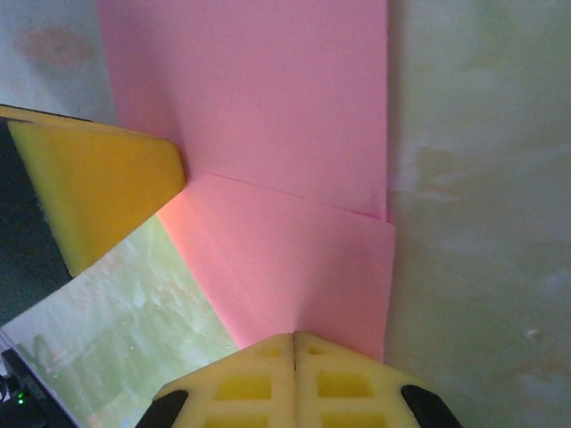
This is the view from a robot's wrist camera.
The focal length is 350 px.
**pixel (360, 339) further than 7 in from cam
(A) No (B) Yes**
A

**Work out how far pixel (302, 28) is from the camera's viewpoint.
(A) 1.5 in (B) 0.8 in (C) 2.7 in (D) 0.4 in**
C

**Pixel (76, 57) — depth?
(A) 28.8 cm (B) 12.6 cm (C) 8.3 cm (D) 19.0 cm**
B

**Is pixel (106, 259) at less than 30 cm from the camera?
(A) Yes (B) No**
A

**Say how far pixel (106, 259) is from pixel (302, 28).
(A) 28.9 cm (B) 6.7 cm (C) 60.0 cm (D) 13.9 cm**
D

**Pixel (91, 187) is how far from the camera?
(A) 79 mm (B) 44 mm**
A

